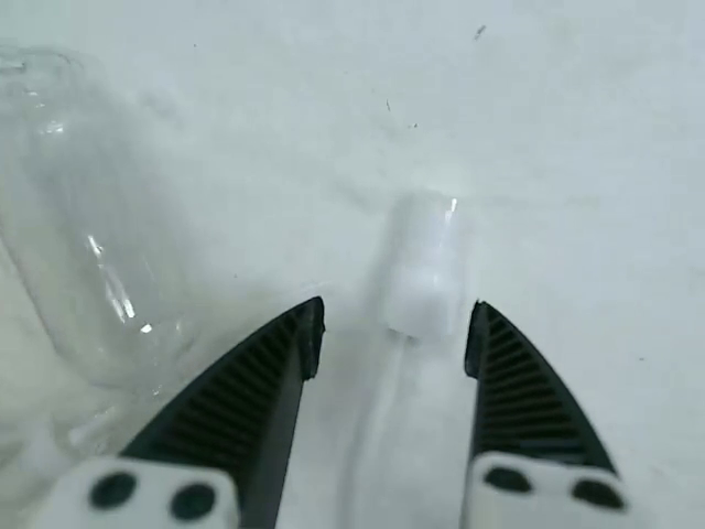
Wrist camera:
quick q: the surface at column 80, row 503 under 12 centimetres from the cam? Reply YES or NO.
YES
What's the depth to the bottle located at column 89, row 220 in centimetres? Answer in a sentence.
Measured from the camera, the bottle located at column 89, row 220 is 17.4 centimetres away.
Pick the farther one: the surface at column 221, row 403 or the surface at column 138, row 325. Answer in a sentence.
Between the surface at column 221, row 403 and the surface at column 138, row 325, the greater distance from the camera belongs to the surface at column 138, row 325.
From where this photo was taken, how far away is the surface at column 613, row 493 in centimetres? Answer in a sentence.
Along the camera's viewing axis, the surface at column 613, row 493 is 7.3 centimetres out.
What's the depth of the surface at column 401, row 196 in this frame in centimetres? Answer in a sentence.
The z-distance from the camera to the surface at column 401, row 196 is 16.9 centimetres.
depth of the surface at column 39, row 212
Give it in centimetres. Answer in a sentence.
In this image, the depth of the surface at column 39, row 212 is roughly 17.4 centimetres.
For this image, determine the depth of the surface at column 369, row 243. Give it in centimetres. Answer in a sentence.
Looking through the camera, the surface at column 369, row 243 is about 17.2 centimetres away.
